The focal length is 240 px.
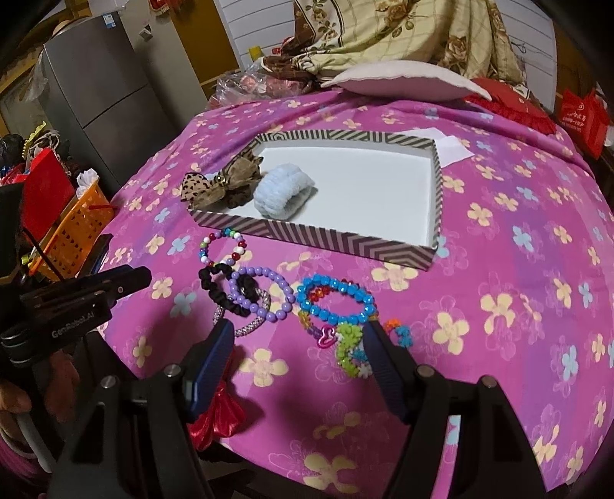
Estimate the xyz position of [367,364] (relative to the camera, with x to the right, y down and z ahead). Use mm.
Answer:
(58, 83, 174)

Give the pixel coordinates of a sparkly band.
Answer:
(249, 326)

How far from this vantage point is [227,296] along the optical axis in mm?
248

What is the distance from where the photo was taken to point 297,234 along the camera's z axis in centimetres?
25.3

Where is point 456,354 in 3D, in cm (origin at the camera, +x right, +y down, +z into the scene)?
(13.9, 8.0, 15.9)

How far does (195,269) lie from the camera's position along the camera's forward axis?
0.964 feet

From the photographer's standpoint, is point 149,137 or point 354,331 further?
point 149,137

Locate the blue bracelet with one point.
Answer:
(333, 303)

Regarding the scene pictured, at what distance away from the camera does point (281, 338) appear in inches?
8.37

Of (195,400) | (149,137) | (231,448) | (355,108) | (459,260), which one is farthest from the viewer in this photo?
(149,137)

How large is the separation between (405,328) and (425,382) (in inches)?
5.05

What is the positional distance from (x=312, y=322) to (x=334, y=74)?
936 mm

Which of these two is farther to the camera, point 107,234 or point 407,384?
point 107,234

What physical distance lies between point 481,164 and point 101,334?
2.301 ft

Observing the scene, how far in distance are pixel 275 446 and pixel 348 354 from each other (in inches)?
4.06

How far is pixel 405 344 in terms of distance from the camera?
17.4 cm

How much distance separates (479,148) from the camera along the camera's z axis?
313 millimetres

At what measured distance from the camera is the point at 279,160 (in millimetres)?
401

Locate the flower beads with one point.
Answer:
(347,347)

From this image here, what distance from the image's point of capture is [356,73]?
0.420m
